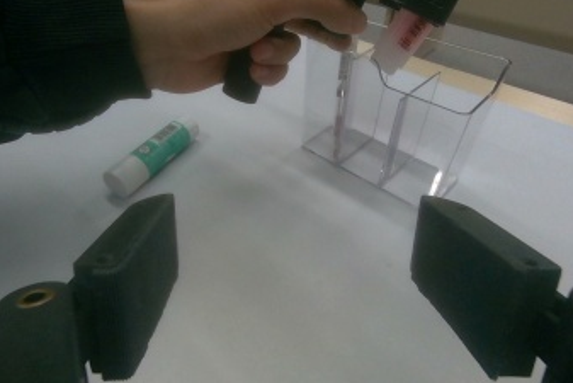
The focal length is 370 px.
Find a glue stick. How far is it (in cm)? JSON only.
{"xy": [140, 165], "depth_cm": 29.5}
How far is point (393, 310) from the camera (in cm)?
22.3
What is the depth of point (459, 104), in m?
0.272
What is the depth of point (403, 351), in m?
0.205
